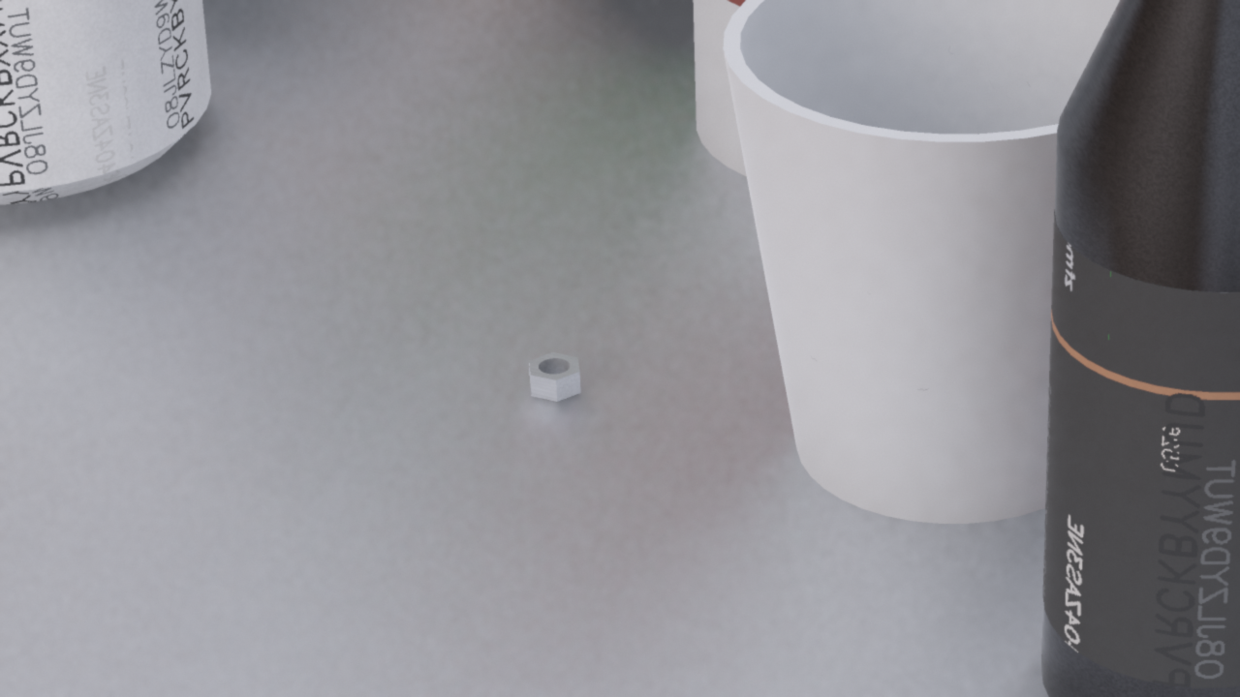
Q1. How far does the camera sit from the nut near (554, 377)? Tell me briefly.
A1. The nut near (554, 377) lies at roughly 0.712 m from the camera.

Q2. How far does the camera sit from the surface at (744, 206)? Tell me briefly.
A2. The surface at (744, 206) lies at roughly 0.783 m from the camera.

Q3. How far does the camera sit from the cup near (912, 236)? Tell me briefly.
A3. The cup near (912, 236) lies at roughly 0.632 m from the camera.

Q4. How far does the camera sit from the surface at (1095, 533)? Tell me briefly.
A4. The surface at (1095, 533) lies at roughly 0.593 m from the camera.

